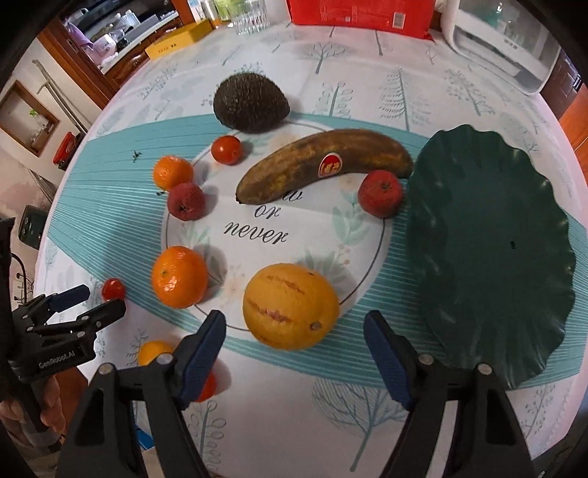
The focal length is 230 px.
am i right that pixel x=321, y=149 is further from camera than pixel x=444, y=298
Answer yes or no.

Yes

If you stretched a string from pixel x=444, y=298 straight to pixel x=440, y=404, how long would it be?

~3.8 inches

Taking pixel x=440, y=404 as the reference, how far behind it is pixel x=391, y=272 in depth?

~4.1 inches

What's the camera depth reading for pixel x=265, y=221?

~6.9 inches

How much depth separates pixel x=405, y=360 from pixel x=282, y=142?

~4.8 inches

